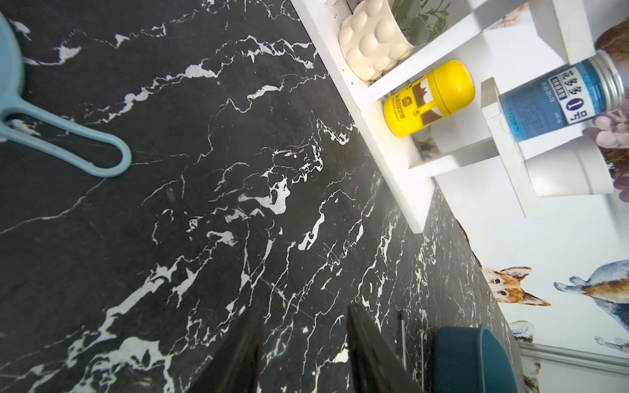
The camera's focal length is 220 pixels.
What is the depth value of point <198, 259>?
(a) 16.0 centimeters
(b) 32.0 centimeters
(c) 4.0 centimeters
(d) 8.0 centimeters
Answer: (a) 16.0 centimeters
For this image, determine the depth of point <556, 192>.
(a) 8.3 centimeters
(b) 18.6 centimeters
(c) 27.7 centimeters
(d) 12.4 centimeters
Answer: (c) 27.7 centimeters
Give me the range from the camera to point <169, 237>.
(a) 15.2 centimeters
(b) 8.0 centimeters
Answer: (a) 15.2 centimeters
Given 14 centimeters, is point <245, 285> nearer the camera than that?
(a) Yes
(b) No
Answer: (b) No
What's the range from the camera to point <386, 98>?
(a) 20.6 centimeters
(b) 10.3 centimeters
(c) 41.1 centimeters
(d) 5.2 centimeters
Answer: (c) 41.1 centimeters
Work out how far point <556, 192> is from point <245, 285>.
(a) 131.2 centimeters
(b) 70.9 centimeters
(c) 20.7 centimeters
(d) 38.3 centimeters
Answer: (d) 38.3 centimeters
